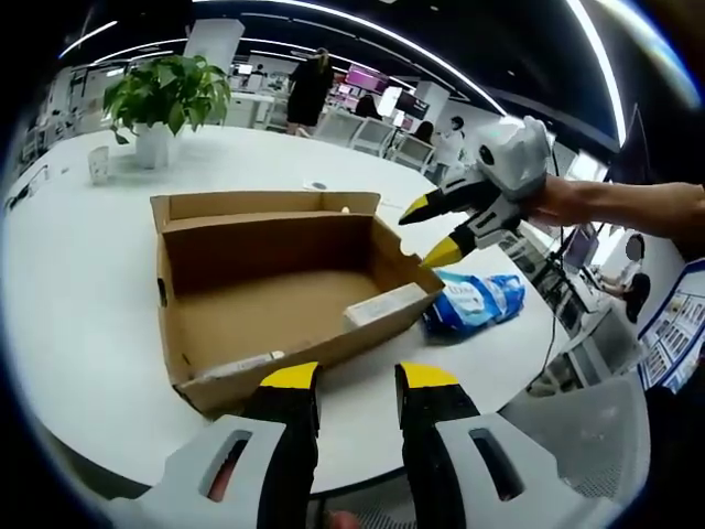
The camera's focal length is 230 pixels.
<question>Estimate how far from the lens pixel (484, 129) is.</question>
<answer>About 18.8 cm.</answer>
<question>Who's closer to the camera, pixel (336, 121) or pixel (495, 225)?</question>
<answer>pixel (495, 225)</answer>
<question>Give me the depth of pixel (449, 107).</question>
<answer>That's 523.0 cm.</answer>
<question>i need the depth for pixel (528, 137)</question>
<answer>About 15.5 cm.</answer>
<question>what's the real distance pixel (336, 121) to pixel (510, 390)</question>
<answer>That's roughly 222.0 cm.</answer>
